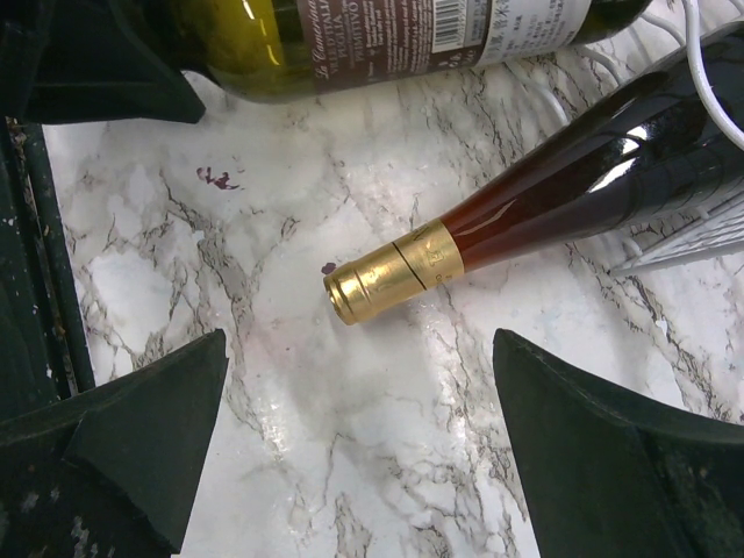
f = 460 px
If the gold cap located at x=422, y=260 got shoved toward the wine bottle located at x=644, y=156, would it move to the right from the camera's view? yes
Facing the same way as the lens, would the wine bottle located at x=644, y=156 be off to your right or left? right
